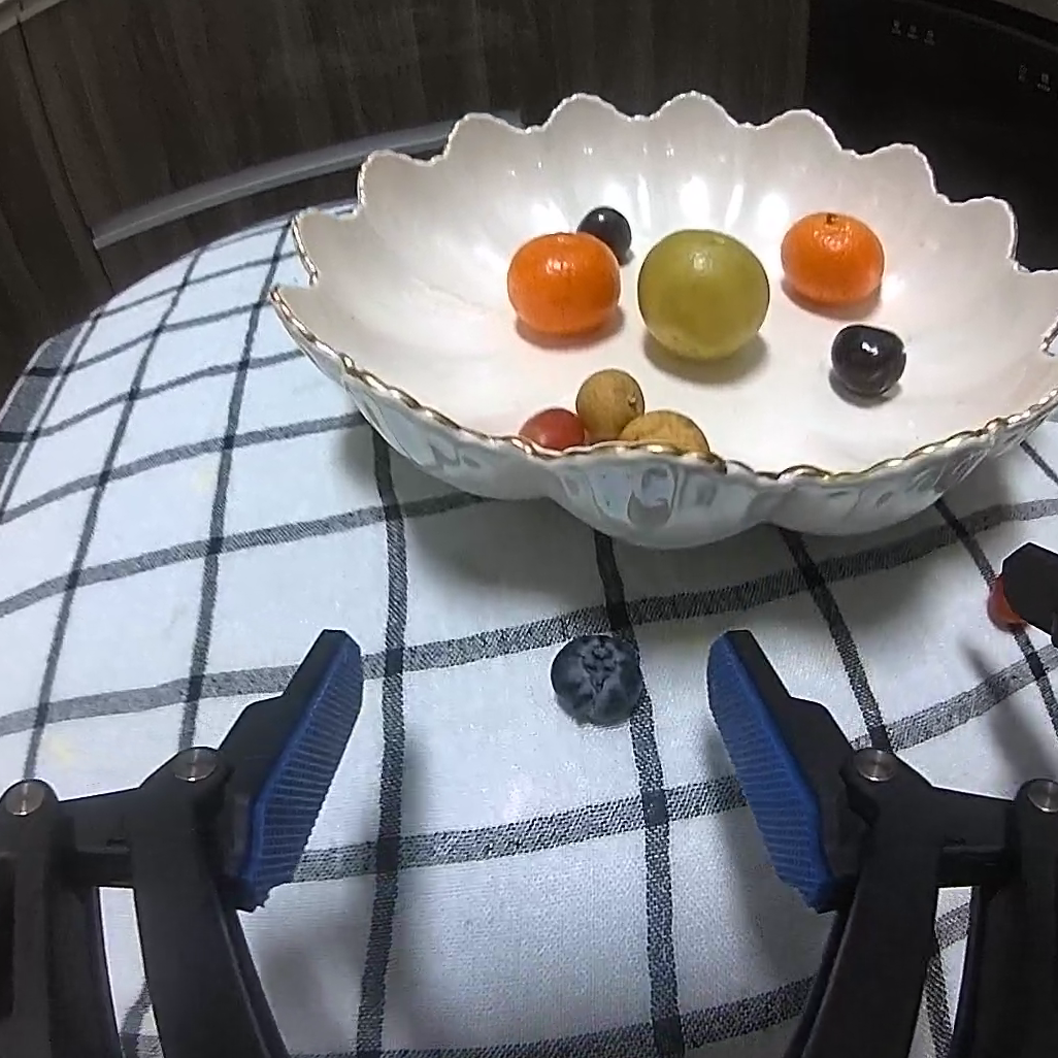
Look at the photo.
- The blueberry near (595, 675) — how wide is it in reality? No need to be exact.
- approximately 21 mm
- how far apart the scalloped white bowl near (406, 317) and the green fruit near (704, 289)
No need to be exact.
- approximately 114 mm
